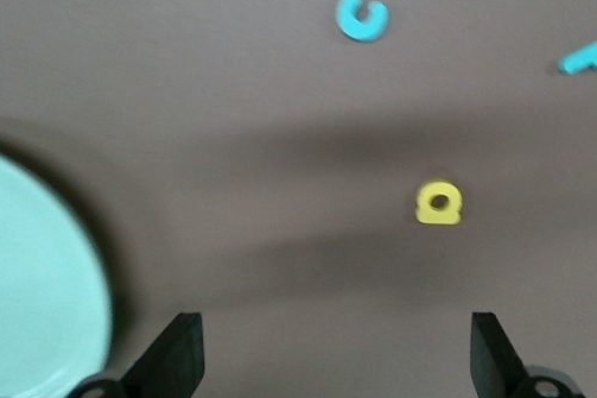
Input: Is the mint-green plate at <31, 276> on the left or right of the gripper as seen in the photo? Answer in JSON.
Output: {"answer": "left"}
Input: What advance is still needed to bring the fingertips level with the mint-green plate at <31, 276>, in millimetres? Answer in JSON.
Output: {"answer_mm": 94}
